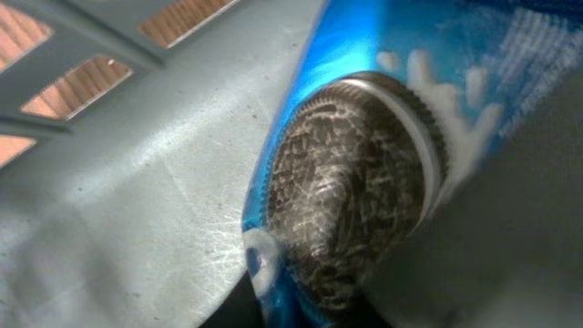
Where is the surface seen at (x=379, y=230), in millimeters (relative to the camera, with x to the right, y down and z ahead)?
(19, 15, 66)

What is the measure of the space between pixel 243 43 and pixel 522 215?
102 mm

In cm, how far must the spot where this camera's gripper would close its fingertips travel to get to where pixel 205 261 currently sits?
3.2

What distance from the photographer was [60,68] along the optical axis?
0.070 meters

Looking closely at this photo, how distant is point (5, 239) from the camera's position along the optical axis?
0.111m

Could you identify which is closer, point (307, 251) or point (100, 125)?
point (307, 251)

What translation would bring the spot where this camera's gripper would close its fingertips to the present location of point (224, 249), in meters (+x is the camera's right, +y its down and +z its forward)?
(-0.023, -0.004, 0.009)

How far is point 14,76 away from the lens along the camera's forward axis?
65mm

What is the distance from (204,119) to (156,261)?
0.055 metres

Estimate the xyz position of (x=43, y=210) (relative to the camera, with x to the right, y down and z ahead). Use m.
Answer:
(-0.093, 0.017, 0.108)

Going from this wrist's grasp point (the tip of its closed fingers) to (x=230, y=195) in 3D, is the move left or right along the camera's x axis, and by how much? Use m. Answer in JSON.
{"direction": "left", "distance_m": 0.021}

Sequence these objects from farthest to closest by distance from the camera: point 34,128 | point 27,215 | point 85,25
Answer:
point 27,215 > point 34,128 > point 85,25

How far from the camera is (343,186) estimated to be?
0.065m

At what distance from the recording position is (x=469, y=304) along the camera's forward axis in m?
0.097

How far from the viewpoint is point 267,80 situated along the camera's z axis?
0.313 feet

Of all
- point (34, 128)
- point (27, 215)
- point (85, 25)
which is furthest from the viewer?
point (27, 215)

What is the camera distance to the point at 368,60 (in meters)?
0.073

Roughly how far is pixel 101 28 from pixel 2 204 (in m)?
0.084

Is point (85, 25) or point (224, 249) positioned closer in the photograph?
point (85, 25)

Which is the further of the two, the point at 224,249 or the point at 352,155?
the point at 224,249

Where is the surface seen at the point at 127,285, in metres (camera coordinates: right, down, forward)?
(-0.062, 0.045, 0.109)

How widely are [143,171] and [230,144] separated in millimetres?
33

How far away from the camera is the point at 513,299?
9.5cm

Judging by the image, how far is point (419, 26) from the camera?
0.070m

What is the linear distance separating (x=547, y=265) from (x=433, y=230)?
37 millimetres

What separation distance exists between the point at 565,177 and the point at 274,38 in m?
0.099

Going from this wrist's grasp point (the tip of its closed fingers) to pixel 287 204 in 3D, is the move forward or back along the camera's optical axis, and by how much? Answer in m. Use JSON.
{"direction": "back", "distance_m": 0.025}
